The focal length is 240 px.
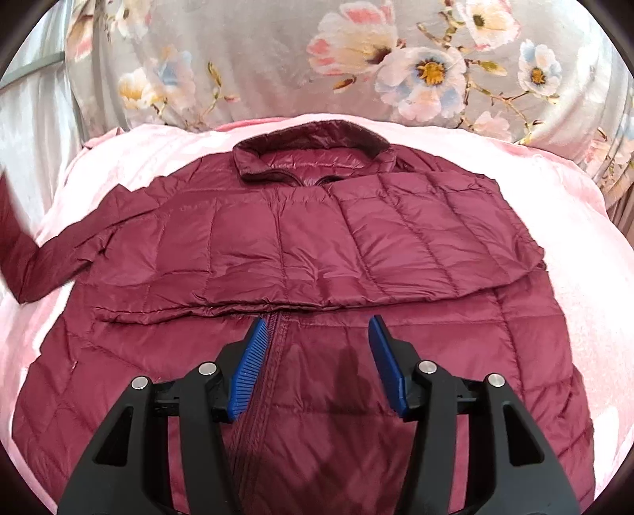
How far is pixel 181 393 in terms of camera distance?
0.06 m

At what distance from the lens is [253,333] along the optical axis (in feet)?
0.34

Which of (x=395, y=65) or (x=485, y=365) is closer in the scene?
(x=485, y=365)

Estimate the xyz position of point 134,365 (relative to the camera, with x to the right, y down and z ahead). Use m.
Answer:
(-0.130, 0.077, 0.126)

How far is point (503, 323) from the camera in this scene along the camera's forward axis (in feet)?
0.47

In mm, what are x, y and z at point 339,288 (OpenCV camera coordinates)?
(16, 21, 166)

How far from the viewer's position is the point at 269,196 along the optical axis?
243mm

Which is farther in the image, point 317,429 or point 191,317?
point 191,317

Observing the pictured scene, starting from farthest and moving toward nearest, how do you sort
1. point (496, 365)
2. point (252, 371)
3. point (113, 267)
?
1. point (113, 267)
2. point (496, 365)
3. point (252, 371)

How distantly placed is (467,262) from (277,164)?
291 millimetres

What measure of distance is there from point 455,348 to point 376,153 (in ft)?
0.92

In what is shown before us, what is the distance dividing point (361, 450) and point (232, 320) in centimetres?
11.7

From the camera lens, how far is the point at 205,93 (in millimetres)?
442

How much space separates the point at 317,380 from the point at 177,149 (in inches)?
20.44

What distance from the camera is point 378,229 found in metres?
0.21

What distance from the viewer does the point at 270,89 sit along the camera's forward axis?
43.5 centimetres

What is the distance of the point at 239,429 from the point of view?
0.343 ft
